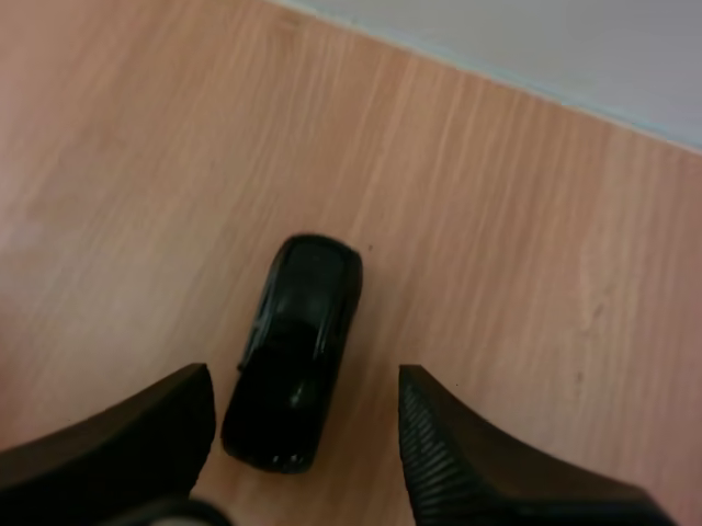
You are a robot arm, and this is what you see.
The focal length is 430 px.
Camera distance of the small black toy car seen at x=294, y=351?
about 12 centimetres
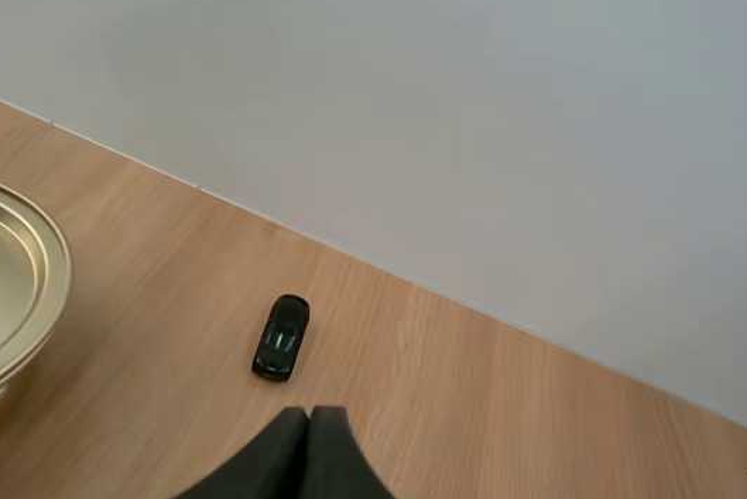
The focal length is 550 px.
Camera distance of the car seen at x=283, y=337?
about 37 centimetres
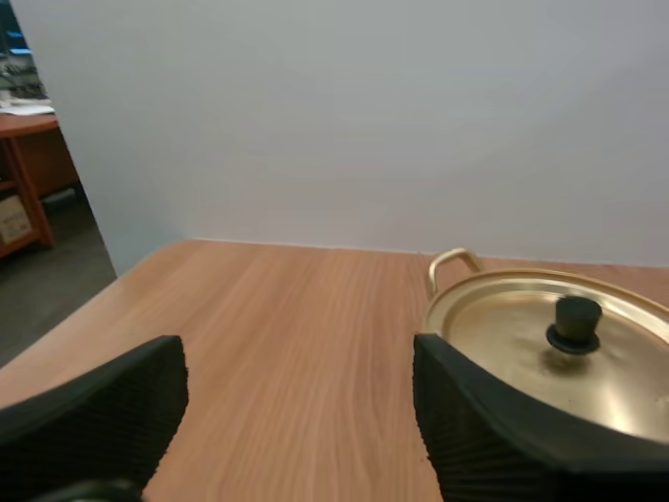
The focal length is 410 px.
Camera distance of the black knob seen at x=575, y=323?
about 22 centimetres
